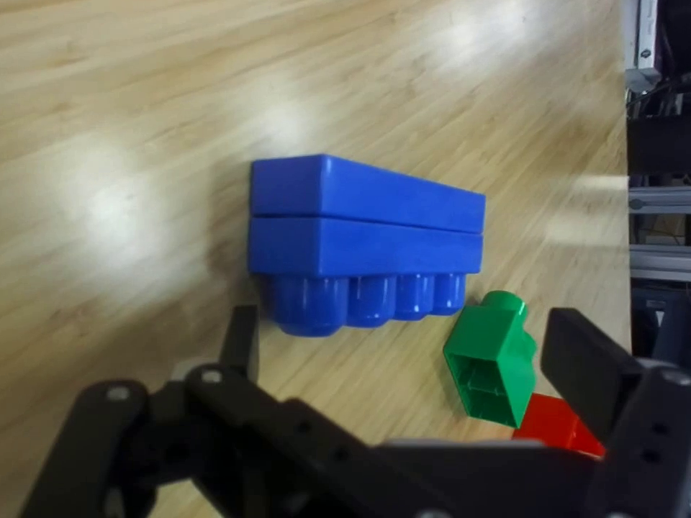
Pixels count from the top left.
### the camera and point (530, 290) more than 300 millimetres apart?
Yes

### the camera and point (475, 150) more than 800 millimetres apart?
No

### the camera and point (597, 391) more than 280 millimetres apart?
No

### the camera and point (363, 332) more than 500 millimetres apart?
No

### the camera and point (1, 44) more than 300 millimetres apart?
No

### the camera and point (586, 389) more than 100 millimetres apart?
Yes

